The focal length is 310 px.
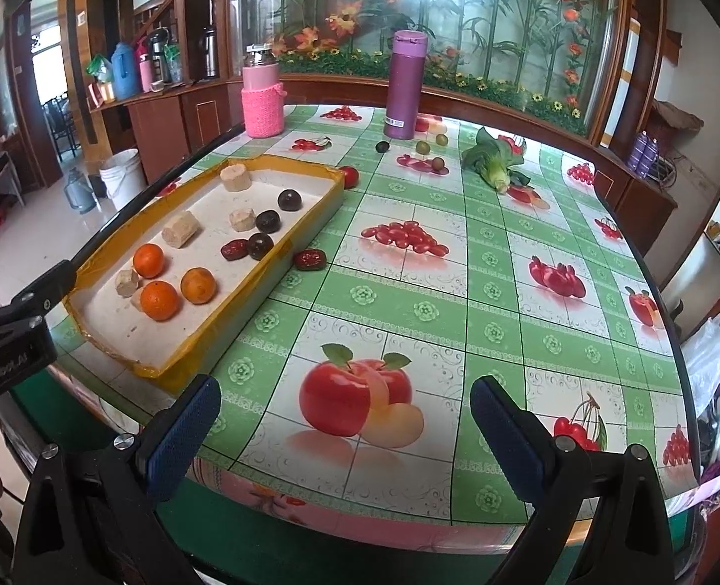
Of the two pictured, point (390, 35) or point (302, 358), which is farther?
point (390, 35)

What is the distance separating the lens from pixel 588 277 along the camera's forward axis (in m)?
0.33

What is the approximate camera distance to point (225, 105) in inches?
47.55

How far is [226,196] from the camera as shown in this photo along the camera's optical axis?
0.36m

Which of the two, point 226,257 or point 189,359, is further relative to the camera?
point 226,257

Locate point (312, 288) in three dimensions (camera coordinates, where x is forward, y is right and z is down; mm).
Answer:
(272, -42, -4)

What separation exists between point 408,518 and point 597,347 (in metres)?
0.26

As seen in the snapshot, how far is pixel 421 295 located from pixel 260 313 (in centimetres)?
14.4

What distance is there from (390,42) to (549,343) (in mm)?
1365

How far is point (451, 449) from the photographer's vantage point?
0.19m

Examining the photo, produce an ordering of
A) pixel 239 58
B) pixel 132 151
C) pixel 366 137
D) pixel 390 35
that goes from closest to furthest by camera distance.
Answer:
pixel 366 137 < pixel 390 35 < pixel 239 58 < pixel 132 151

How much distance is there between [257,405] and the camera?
0.20 meters

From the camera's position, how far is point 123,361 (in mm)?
157

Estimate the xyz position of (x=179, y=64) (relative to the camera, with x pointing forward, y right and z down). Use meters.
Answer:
(1.059, -0.927, -1.200)

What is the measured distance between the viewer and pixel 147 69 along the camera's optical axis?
981 millimetres

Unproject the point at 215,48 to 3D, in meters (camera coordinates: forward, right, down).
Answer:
(1.037, -0.701, -1.230)

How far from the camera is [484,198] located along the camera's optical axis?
0.41 metres

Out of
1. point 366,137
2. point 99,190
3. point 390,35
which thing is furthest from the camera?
point 99,190

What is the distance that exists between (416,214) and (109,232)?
401 millimetres

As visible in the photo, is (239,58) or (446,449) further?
(239,58)

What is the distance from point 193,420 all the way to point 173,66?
1863 millimetres

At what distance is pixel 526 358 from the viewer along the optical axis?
0.789ft

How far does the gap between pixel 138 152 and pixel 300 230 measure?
6.185 ft
